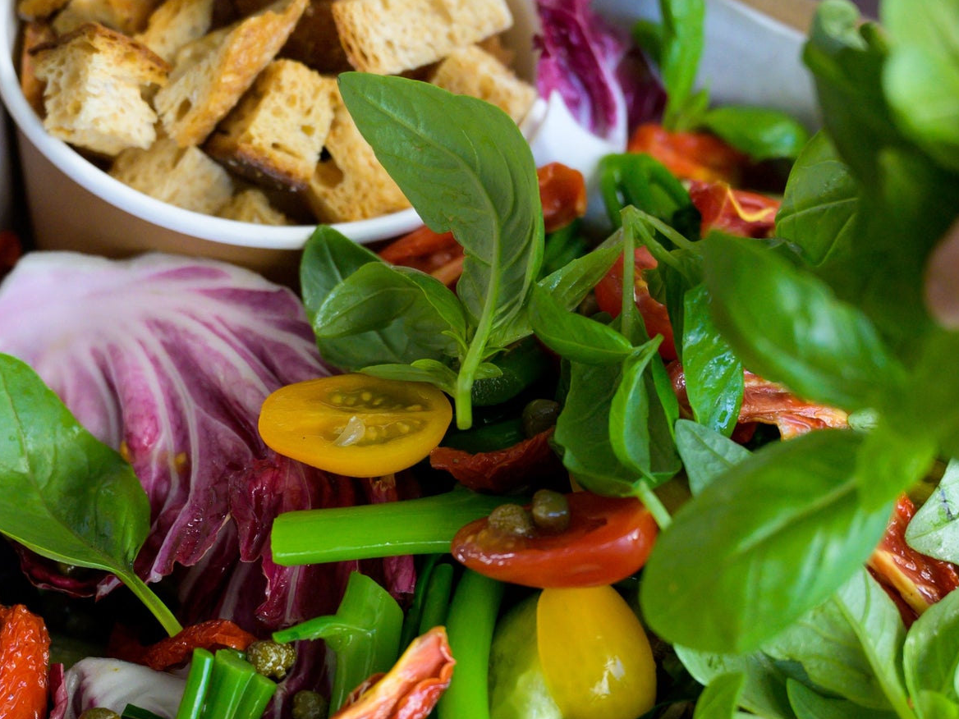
Query: Estimate the distance between the camera and the purple radicchio seen at (177, 409).
Result: 325 millimeters.
Query: How long is the yellow cherry tomato seen at (356, 423) in actual size?
Result: Estimated 34 millimeters.
Query: Between the yellow cherry tomato seen at (356, 423) and the green bean seen at (473, 712), what's the distance?
Result: They're about 56 millimeters apart.
Query: Tell me the distance from the viewpoint to the yellow cherry tomato seen at (356, 423).
Result: 282 millimeters.
